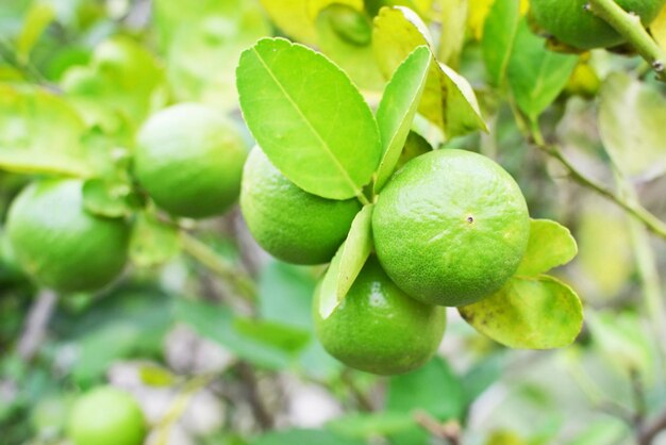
Relative to the camera, is the spot at pixel (643, 146) farther off than the green leaf at pixel (309, 117)?
yes
I need to know: is the green lime at pixel (450, 227) over 200 mm from the camera?
yes
Tell me how far it is between the green lime at pixel (450, 227) and the spot at pixel (643, 146). In mm, please. Just the number.
124
